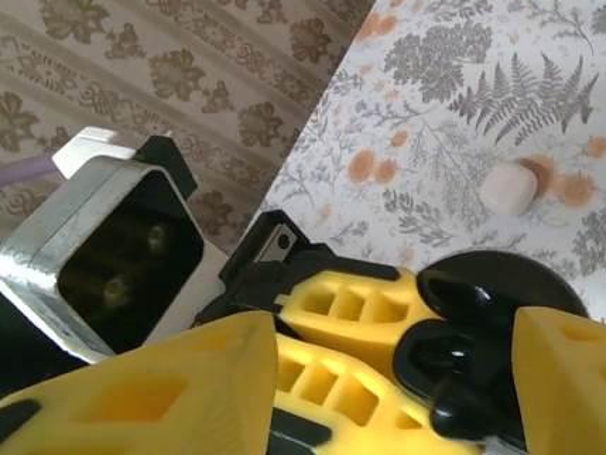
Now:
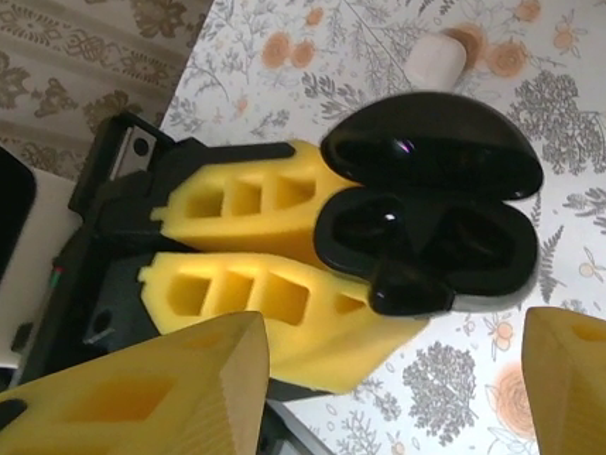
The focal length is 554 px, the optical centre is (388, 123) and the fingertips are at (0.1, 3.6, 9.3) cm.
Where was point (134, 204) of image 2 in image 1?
[266, 286]
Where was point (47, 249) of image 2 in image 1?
[195, 305]
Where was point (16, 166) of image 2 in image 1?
[194, 234]
